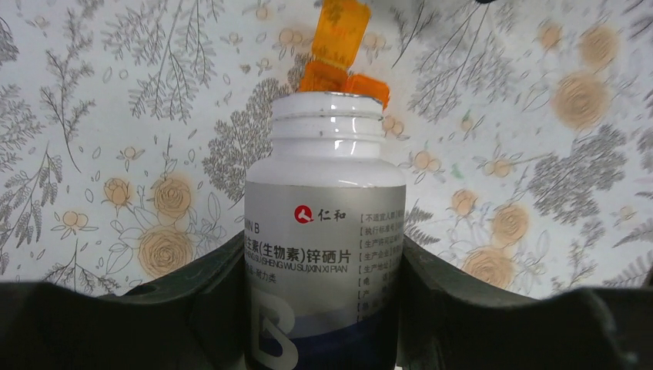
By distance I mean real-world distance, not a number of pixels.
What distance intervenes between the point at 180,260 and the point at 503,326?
9.27 inches

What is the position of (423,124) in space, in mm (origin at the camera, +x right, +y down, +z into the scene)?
(70, -47, 243)

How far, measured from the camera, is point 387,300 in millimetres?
95

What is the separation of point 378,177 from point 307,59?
17.6 cm

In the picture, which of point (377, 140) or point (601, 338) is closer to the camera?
point (601, 338)

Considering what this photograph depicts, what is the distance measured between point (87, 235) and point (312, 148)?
22.9 cm

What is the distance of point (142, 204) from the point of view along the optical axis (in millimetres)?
237

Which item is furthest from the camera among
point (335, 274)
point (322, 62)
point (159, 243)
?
point (159, 243)

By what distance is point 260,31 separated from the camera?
236 millimetres

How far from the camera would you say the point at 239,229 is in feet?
0.789

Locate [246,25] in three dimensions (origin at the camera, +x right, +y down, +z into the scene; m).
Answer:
(-0.059, -0.116, 0.235)

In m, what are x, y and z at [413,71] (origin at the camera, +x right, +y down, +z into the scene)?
(0.063, -0.086, 0.241)

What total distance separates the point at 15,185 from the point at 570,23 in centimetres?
42.2

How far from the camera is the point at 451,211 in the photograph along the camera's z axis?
0.246 meters

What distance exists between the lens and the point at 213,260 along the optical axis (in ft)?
0.316

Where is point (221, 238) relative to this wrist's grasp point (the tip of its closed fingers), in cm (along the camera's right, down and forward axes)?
(-7.5, 1.8, 9.1)

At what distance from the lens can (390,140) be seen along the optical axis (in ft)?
0.795

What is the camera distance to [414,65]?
241mm

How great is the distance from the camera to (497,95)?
244 mm

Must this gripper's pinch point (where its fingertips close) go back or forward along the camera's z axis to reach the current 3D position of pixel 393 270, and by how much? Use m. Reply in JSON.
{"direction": "back", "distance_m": 0.053}

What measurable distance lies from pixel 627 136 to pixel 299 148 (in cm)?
28.5

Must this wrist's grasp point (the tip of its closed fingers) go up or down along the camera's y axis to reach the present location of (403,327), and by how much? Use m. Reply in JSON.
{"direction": "down", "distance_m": 0.023}

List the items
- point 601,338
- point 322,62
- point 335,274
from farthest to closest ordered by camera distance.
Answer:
point 322,62 → point 335,274 → point 601,338

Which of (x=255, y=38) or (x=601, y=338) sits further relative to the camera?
(x=255, y=38)

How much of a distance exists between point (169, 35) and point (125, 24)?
31 millimetres

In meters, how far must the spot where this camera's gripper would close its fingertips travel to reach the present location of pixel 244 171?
0.111

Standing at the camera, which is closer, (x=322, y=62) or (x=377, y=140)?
(x=377, y=140)
